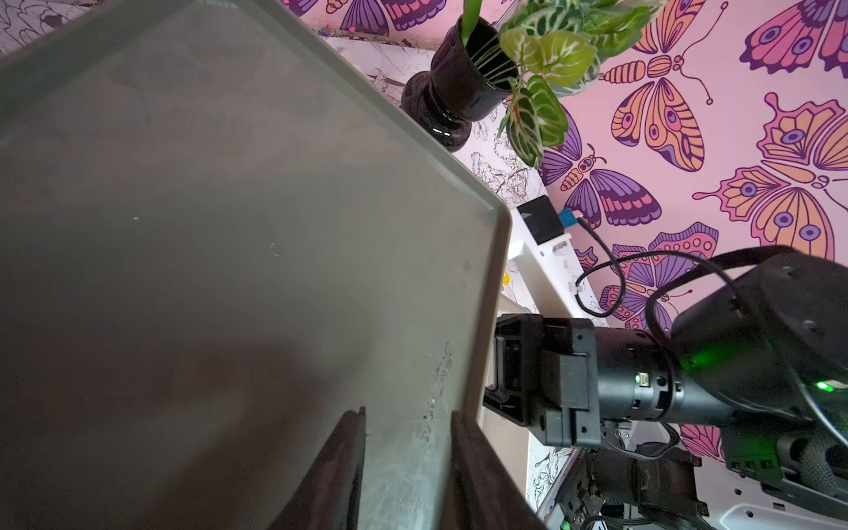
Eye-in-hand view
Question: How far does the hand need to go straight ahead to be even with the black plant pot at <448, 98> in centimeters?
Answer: 31.4 cm

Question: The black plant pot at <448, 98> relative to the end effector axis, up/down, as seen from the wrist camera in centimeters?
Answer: up: 8.9 cm

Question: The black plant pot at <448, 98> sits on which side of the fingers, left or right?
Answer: right

